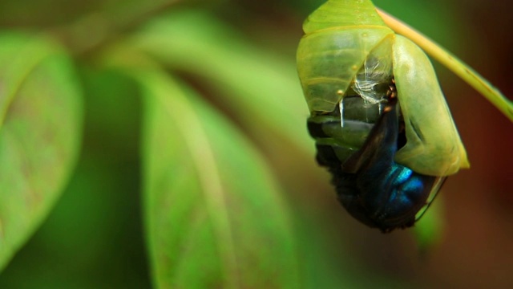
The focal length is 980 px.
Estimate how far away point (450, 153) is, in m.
0.110
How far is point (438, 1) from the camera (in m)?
0.224
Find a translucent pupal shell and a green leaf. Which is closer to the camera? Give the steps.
Translucent pupal shell: pixel (424, 116), depth: about 10.8 cm
Green leaf: pixel (232, 72), depth: about 17.0 cm
Compare the depths: 10.8 < 17.0
Closer to the camera: translucent pupal shell
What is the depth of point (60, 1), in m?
0.196
